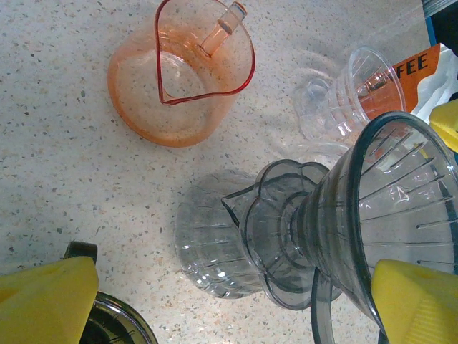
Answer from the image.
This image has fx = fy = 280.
Answer right or left: which side of the gripper is the white coffee filter pack seen at <445, 75> on in the image?

Right

Could you work out how the smoky grey ribbed plastic dripper seen at <336, 236> must move to reach the white coffee filter pack seen at <445, 75>, in terms of the camera's left/right, up/down and forward/back? I need it in mm.

Right: 226 millimeters, up: 144 millimeters, forward: 233 millimeters

To sit in the horizontal centre of the image, should the orange label seen at <422, 63> move right or left?

Left

To drag the orange label seen at <422, 63> across to the smoky grey ribbed plastic dripper seen at <336, 236>, does it go up or down in the image?

Down

